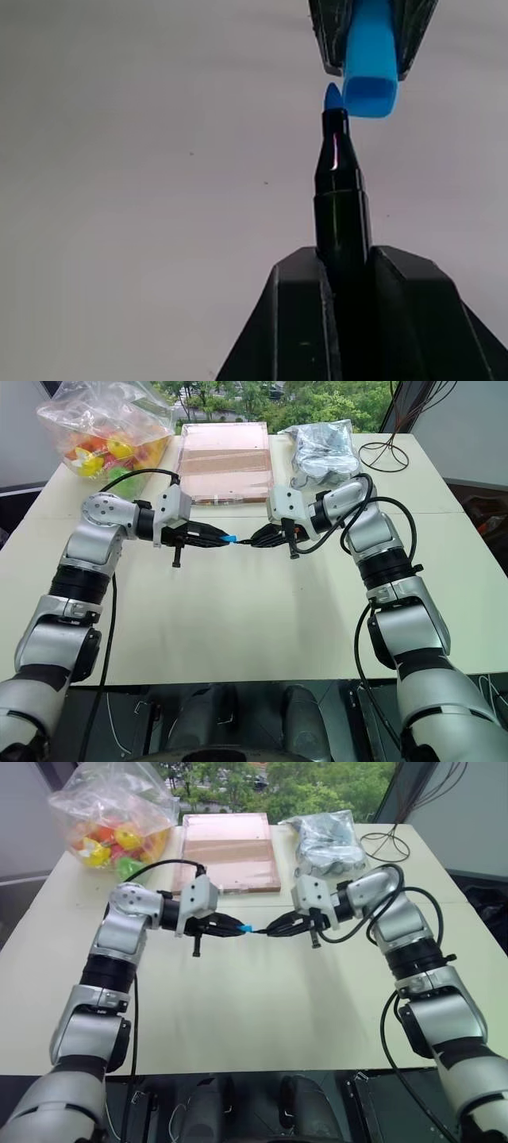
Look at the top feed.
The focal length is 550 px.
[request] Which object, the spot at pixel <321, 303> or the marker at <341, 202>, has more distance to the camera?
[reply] marker at <341, 202>
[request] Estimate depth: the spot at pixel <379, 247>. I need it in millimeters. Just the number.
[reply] 99
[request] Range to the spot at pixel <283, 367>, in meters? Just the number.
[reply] 0.062
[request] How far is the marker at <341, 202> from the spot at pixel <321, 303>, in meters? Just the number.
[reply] 0.029
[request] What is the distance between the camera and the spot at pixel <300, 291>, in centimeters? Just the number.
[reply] 7.8
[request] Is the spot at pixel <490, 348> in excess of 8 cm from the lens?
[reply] no
